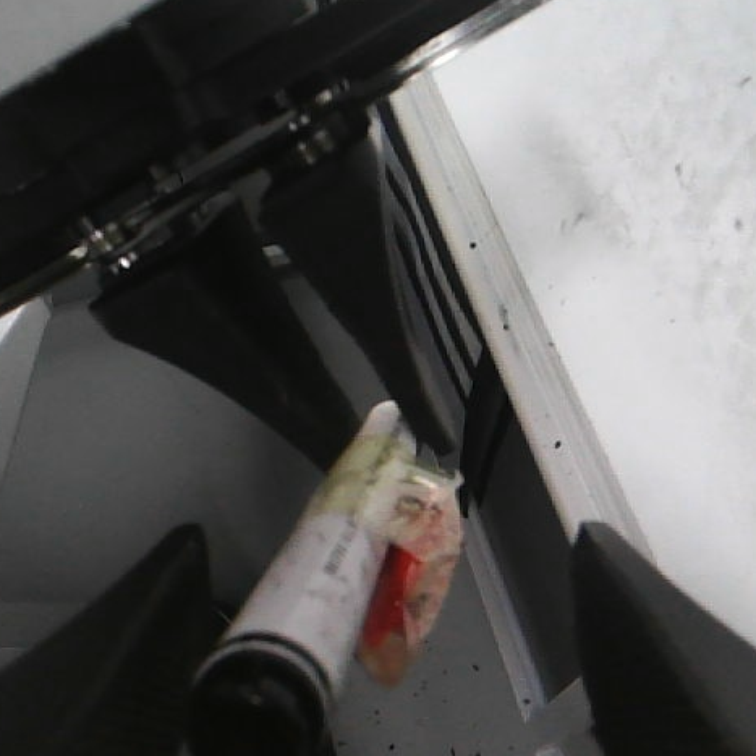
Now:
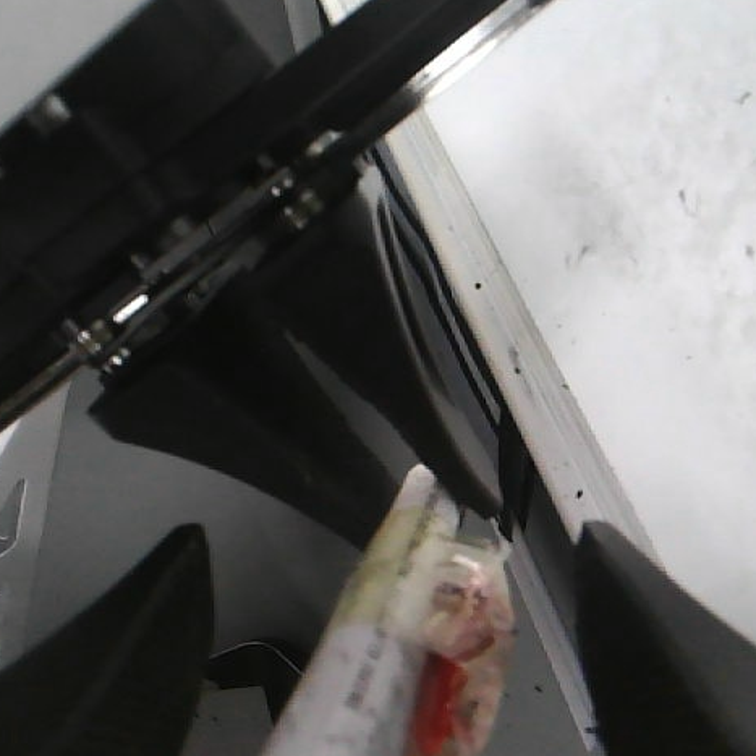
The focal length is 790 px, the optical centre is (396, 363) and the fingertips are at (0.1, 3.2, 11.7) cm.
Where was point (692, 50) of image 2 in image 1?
[697, 36]
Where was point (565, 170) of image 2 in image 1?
[568, 140]
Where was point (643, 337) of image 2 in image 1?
[630, 300]
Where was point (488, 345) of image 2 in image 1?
[478, 301]
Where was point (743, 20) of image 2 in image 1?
[749, 11]
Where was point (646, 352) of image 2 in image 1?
[632, 314]
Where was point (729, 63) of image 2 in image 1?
[732, 50]
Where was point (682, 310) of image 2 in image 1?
[669, 275]
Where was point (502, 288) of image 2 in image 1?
[497, 249]
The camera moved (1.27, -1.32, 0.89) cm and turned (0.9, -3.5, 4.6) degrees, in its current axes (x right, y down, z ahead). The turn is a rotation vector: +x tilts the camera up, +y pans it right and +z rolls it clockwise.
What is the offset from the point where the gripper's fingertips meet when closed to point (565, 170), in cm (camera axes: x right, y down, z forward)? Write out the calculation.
In image 1: (568, 140)
Lens distortion: small
Without the rotation = (568, 140) rotated by (-0.9, 3.5, -4.6) degrees = (600, 135)
Disparity in x = 600 - 565 = 35 px
Pixels from centre = 600 - 396 = 204 px
Depth = (focal length · move right - pixels from centre · move ahead) / disparity = (790 · 1.27 - 204 · 0.89) / 35 = (1003.3 - 181.56) / 35 = 821.74 / 35 = 23.5 cm
Right of the camera = (x - centre x) · depth / focal length = (565 - 396) · 23.5 / 790 = 5.0 cm
Down from the camera = (y - centre y) · depth / focal length = (170 - 363) · 23.5 / 790 = -5.7 cm
From the fingertips = (right, down, depth) - fingertips = (5.0, -5.7, 23.5) - (0.1, 3.2, 11.7) = (4.9, -8.9, 11.8) cm
Between the fingers? no
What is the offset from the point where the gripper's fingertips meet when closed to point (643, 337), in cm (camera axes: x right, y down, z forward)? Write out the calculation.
In image 1: (630, 300)
Lens distortion: small
Without the rotation = (630, 300) rotated by (-0.9, 3.5, -4.6) degrees = (678, 290)
Disparity in y = 290 - 337 = -47 px
Pixels from centre = 290 - 363 = -73 px
Depth = (focal length · move down - pixels from centre · move ahead) / disparity = (790 · (-1.32) - (-73) · 0.89) / (-47) = (-1042.8 - (-64.97)) / (-47) = -977.83 / (-47) = 20.8 cm
Right of the camera = (x - centre x) · depth / focal length = (643 - 396) · 20.8 / 790 = 6.5 cm
Down from the camera = (y - centre y) · depth / focal length = (337 - 363) · 20.8 / 790 = -0.7 cm
From the fingertips = (right, down, depth) - fingertips = (6.5, -0.7, 20.8) - (0.1, 3.2, 11.7) = (6.4, -3.9, 9.1) cm
Between the fingers? no
